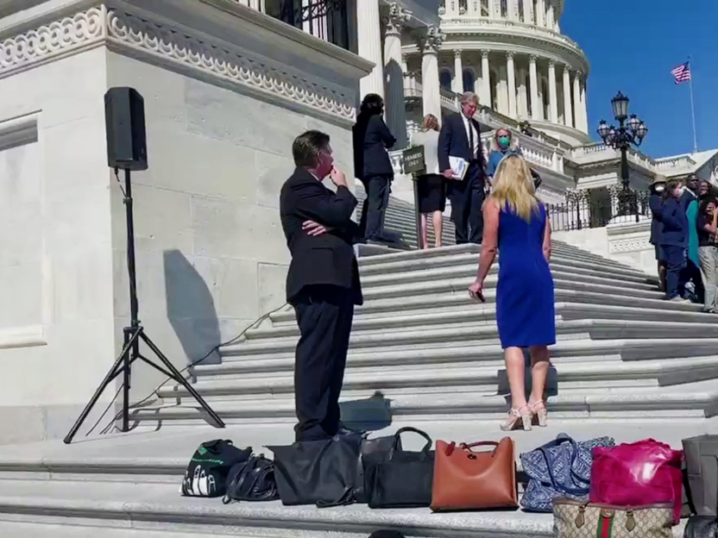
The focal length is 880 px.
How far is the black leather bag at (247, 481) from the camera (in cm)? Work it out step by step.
Opposite edges: (223, 497), (279, 497)
True size: about 30.4 cm
Size in pixels = 279 - 223 = 56 px
Distance = focal length * true size / size in pixels = 880 * 30.4 / 56 = 477.7 cm
